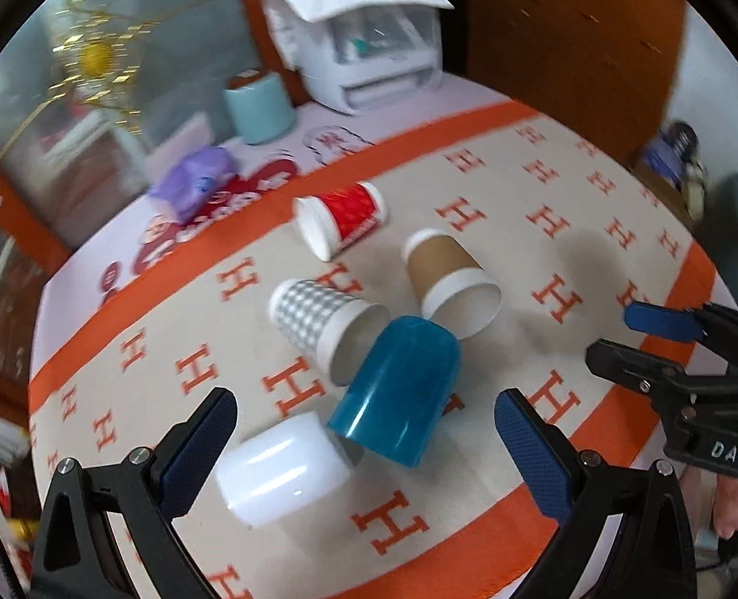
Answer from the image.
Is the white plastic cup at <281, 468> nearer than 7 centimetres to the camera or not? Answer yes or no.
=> no
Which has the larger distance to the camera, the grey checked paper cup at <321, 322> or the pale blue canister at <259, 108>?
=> pale blue canister
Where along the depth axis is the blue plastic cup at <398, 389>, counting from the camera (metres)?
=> 0.199
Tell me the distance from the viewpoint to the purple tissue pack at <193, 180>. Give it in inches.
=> 15.3
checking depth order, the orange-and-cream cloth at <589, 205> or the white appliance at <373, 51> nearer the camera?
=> orange-and-cream cloth
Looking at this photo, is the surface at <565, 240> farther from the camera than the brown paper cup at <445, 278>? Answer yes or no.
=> yes
